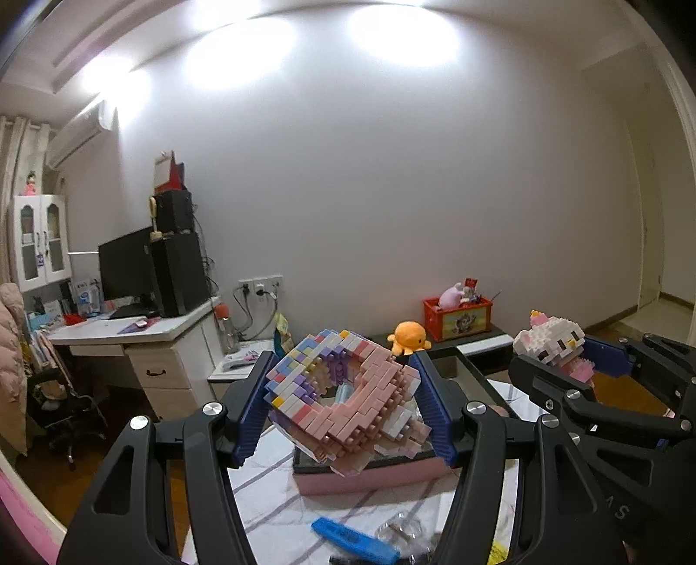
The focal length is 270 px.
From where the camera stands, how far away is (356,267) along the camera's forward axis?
4.484 feet

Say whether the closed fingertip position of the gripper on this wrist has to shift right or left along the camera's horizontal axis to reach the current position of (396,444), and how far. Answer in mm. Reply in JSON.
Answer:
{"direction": "right", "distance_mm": 18}

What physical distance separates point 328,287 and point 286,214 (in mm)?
434

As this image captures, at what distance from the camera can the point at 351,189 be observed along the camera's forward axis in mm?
1285

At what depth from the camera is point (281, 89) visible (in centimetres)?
115.1

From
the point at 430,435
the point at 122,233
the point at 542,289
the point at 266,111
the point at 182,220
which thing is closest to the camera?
the point at 430,435

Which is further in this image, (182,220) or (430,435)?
(182,220)

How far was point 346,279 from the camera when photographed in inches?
54.22

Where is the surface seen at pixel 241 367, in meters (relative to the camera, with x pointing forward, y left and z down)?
(1.128, 0.458, 0.374)

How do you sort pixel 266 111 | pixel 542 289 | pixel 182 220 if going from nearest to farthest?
1. pixel 182 220
2. pixel 266 111
3. pixel 542 289

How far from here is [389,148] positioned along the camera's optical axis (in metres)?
1.246

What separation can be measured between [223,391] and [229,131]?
1.327 meters

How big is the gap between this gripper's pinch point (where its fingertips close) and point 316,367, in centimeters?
4.1

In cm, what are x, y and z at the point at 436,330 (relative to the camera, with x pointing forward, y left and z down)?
(124.4, -46.8, 21.7)

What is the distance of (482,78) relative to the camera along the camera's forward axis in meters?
1.141

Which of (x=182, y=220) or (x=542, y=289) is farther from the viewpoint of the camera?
(x=542, y=289)

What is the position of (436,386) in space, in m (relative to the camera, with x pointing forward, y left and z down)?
(0.084, -0.033, 0.035)

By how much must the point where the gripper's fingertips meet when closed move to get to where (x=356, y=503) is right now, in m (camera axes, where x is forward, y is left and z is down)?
(0.101, -0.017, 0.212)

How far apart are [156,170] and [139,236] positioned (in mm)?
376

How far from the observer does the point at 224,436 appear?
0.066 metres

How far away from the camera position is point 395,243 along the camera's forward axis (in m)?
1.348

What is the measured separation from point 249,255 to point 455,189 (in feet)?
3.786

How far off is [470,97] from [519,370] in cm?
173.8

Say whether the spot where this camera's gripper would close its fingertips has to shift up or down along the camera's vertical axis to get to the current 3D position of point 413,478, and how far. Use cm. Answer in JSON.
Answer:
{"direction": "down", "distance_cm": 19.0}

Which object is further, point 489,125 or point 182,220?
point 489,125

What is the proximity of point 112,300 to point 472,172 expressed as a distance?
238.0cm

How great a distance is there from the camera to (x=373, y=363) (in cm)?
8.9
